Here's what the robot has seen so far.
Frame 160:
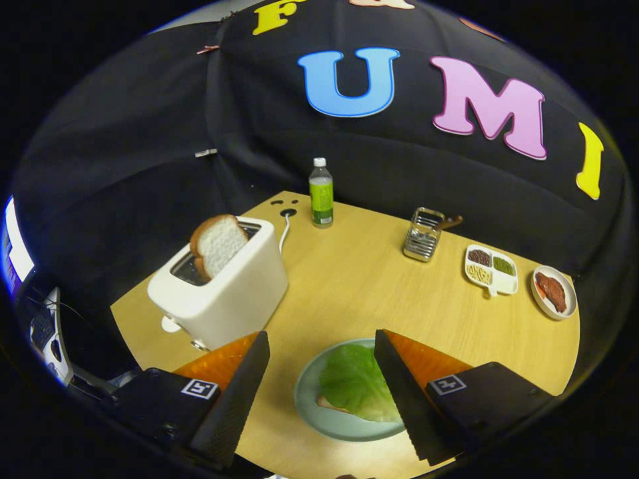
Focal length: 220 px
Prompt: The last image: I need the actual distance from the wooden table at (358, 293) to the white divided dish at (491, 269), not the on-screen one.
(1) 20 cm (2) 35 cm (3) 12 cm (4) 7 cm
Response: 2

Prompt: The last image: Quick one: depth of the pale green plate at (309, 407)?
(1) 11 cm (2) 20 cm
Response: 2

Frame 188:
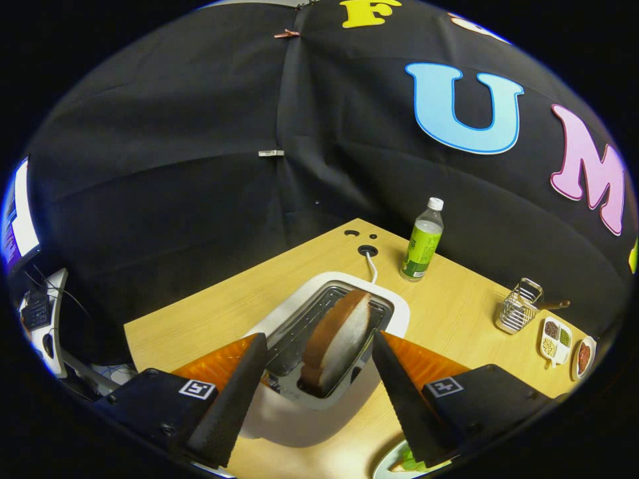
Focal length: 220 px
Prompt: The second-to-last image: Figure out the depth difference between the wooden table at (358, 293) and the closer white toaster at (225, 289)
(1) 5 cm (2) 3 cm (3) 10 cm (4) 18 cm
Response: 4

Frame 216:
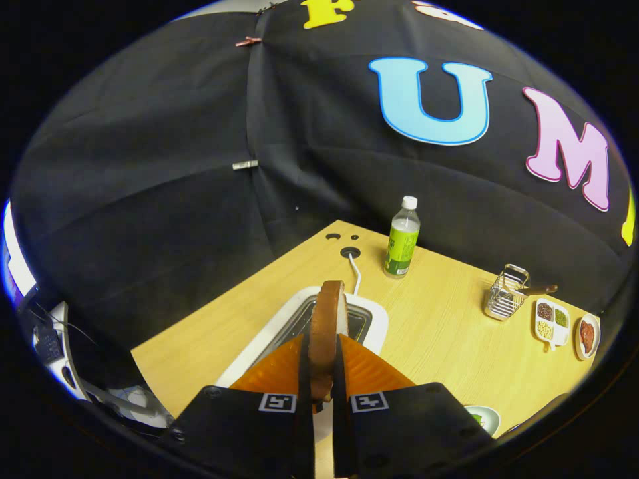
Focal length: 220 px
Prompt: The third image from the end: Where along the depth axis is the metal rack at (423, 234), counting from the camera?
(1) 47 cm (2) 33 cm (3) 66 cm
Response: 1

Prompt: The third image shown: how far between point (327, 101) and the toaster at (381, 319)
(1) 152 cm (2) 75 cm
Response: 2

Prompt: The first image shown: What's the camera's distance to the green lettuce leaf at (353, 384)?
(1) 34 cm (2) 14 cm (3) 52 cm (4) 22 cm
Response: 4

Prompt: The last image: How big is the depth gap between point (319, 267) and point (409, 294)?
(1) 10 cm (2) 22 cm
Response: 1

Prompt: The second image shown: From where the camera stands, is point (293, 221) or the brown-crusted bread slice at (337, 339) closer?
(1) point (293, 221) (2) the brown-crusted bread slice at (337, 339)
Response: 2

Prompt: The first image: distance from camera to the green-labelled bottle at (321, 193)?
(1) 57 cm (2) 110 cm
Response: 1

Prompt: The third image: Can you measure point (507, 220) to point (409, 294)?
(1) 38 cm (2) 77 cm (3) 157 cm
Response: 1

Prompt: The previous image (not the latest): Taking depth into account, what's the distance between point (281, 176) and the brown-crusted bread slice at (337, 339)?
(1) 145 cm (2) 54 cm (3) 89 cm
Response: 3

